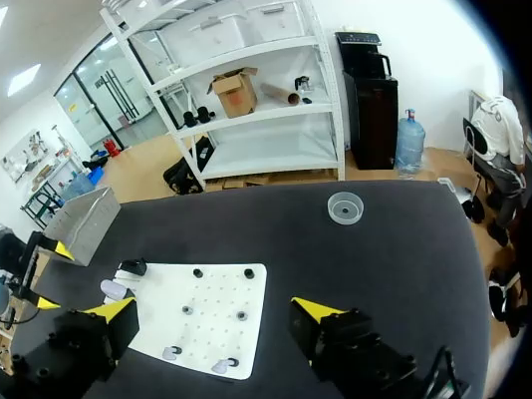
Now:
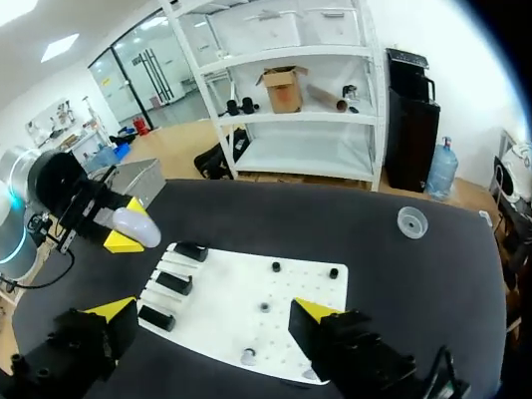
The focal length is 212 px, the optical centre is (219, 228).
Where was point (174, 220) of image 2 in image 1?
[126, 241]
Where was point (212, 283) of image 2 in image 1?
[150, 293]
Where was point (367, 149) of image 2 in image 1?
[329, 136]
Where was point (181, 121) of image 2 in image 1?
[150, 136]
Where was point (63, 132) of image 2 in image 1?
[37, 163]
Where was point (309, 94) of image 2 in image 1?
[263, 92]
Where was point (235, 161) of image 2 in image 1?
[201, 170]
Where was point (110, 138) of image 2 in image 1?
[83, 163]
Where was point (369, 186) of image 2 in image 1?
[335, 172]
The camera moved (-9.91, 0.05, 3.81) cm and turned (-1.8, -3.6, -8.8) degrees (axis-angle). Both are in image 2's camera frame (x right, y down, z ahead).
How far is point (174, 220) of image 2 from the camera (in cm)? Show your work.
In image 1: (126, 241)
Lens distortion: too large to triangulate
Depth ≈ 43.6 cm
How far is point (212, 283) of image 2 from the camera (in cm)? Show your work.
In image 1: (150, 293)
Lens distortion: too large to triangulate
Depth ≈ 30.0 cm
